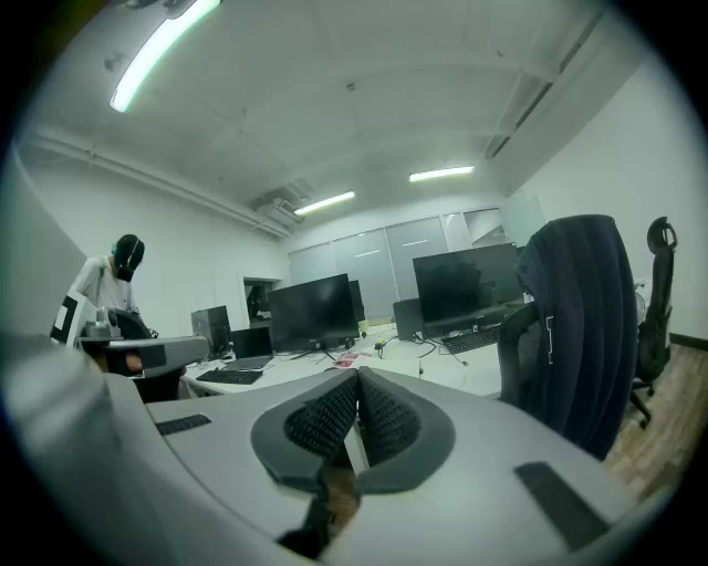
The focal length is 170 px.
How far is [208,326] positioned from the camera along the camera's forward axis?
121.6cm

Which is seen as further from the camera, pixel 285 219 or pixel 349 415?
pixel 285 219

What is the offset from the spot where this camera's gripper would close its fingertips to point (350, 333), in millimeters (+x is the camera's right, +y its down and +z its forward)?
(-37, 225, 842)

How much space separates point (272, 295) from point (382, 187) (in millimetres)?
3652

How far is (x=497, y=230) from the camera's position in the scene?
3110mm

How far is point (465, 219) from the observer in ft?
10.732

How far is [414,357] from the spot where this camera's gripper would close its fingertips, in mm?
756

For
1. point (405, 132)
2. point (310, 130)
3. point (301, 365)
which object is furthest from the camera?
point (405, 132)

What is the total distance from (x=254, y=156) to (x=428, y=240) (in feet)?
12.173

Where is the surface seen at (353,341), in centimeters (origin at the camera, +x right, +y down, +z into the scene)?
(-3.0, 39.1, 114.4)

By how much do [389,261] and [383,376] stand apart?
3.593 m

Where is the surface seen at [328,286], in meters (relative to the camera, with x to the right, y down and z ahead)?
(-0.175, 0.010, 0.976)

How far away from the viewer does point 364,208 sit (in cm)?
371.3

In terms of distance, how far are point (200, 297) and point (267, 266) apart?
1.751m

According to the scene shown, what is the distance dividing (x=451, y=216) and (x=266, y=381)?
13.612 ft

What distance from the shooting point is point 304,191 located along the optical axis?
11.314ft

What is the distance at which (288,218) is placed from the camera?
3741 mm

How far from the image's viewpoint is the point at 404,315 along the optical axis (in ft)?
3.247

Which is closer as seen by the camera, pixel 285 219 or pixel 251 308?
pixel 251 308

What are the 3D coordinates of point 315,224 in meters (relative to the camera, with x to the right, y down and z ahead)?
(-1.040, -1.498, 3.974)

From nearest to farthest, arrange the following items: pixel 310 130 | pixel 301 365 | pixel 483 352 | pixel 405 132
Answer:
pixel 483 352
pixel 301 365
pixel 310 130
pixel 405 132

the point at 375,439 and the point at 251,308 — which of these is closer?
the point at 375,439

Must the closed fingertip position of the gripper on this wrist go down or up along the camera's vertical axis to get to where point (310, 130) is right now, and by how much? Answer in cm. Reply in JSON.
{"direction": "up", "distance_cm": 258.1}

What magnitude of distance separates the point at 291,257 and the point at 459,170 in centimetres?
419.6

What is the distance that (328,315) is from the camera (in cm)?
98.4

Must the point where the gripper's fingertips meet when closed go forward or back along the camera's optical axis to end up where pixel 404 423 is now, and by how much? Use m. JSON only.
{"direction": "back", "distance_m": 0.045}

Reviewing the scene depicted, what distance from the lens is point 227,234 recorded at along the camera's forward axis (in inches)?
108.83
